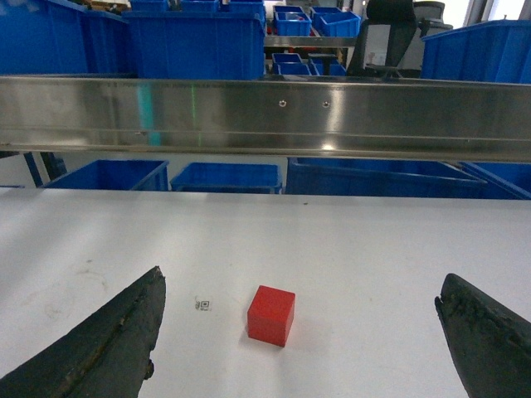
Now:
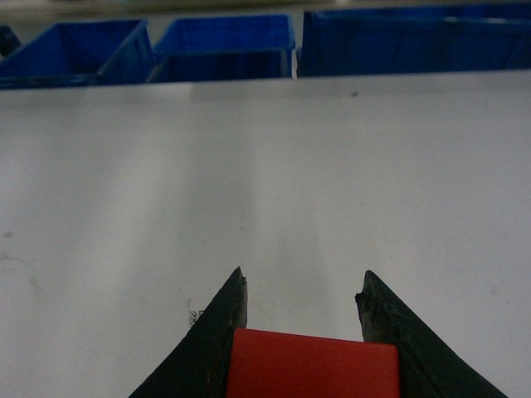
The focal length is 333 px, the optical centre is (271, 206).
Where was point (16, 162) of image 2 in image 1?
[93, 226]
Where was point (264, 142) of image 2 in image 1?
[248, 224]
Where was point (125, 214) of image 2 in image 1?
[161, 255]
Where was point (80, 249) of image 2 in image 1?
[133, 270]
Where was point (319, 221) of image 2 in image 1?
[276, 263]
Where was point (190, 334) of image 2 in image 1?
on the gripper
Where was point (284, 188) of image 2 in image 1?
[258, 247]
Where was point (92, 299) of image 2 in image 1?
hidden
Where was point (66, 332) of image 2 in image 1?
hidden
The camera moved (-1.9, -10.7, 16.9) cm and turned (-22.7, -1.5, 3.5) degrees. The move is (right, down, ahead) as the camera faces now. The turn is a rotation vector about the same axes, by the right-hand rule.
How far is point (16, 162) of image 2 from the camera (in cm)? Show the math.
Same point in image 1: (93, 226)
Lens distortion: small
Corrected for the turn = (93, 226) rotated by (22.7, 1.5, -3.5) degrees = (93, 102)
Disparity in x = 93 - 16 = 77 px
Pixels from centre = 93 - 271 = -178 px
Depth = (focal length * move right - pixels from centre * move ahead) / disparity = (333 * (-1.9) - (-178) * 16.9) / 77 = (-632.7 - (-3008.2)) / 77 = 2375.5 / 77 = 30.9 cm
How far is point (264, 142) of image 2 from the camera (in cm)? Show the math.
Same point in image 1: (248, 224)
Lens distortion: small
Corrected for the turn = (248, 224) rotated by (22.7, 1.5, -3.5) degrees = (253, 89)
Disparity in y = 89 - 142 = -53 px
Pixels from centre = 89 - 206 = -117 px
Depth = (focal length * move down - pixels from centre * move ahead) / disparity = (333 * (-10.7) - (-117) * 16.9) / (-53) = (-3563.1 - (-1977.3)) / (-53) = -1585.8 / (-53) = 29.9 cm
